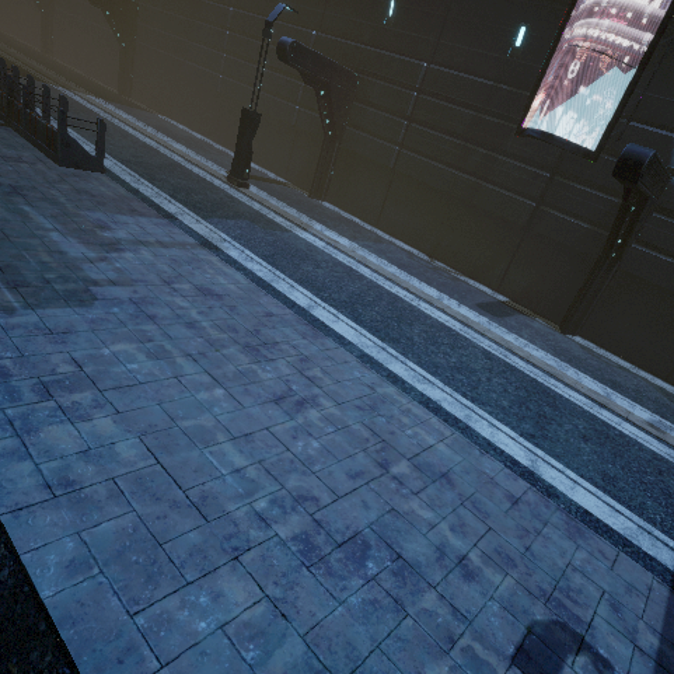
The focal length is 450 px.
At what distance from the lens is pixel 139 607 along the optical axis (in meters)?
3.08

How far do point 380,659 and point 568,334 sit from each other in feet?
42.3

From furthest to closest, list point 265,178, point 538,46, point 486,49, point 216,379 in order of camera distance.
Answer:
point 265,178
point 486,49
point 538,46
point 216,379

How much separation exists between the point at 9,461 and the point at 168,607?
1903mm

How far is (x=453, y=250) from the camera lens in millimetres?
16750

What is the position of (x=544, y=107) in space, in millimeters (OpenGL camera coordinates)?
(6469, 7034, -13981)

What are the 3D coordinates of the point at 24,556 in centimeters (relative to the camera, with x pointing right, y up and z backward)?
(-215, -154, -322)

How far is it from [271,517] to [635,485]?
5865 millimetres

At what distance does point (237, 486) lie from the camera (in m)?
4.30

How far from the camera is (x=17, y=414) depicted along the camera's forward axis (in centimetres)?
441

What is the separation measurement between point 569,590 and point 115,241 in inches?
357

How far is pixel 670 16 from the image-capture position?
447 inches

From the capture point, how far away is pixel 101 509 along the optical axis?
371 centimetres

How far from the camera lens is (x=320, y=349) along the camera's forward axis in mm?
7446

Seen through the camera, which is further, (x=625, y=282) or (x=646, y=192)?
(x=625, y=282)

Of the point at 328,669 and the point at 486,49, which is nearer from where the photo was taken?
the point at 328,669

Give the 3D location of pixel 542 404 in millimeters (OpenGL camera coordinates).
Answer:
(3981, -1304, -8181)

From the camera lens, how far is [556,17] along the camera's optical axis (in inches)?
542

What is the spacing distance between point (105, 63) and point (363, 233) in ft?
85.8

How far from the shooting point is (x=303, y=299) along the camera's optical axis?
30.3 feet

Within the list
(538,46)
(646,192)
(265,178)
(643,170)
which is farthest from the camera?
(265,178)

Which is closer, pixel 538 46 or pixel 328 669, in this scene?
pixel 328 669

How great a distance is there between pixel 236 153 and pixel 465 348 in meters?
11.6
